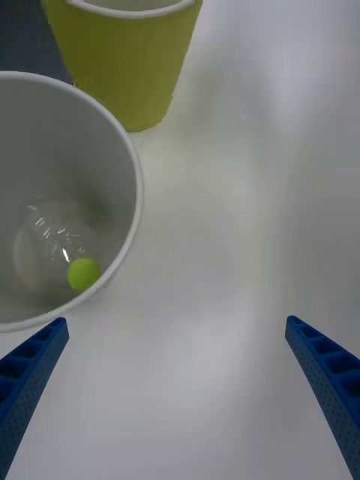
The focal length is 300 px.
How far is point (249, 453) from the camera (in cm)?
40.9
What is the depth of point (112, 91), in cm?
38.7
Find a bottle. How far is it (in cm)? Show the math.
Location: (63, 249)
Edges: (53, 203), (69, 293)
Size in pixels = √((69 − 53)² + (293 − 203)²) = 91 px
Real size ≈ 13.9 cm
Depth = focal length × real size / size in pixels = 300 × 13.9 / 91 = 45.8 cm
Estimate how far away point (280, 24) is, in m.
0.607
